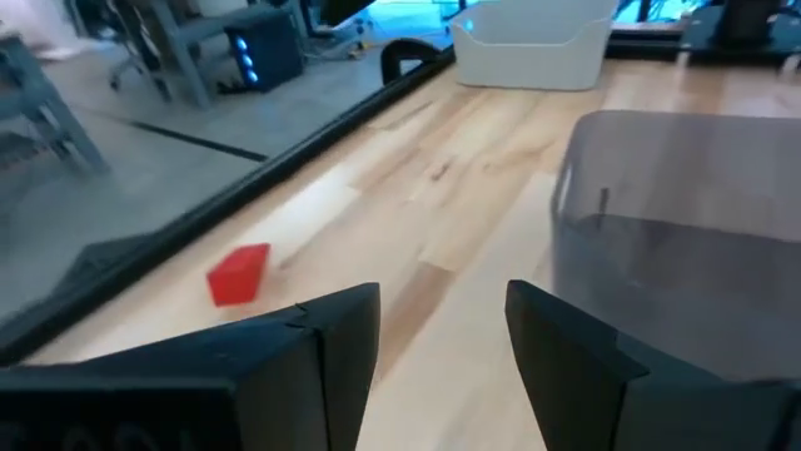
Q: Depth estimate for the red bar block, please.
A: Approx. 11 in
Q: Please check if the red bar block's width goes beyond 3 in.
A: No
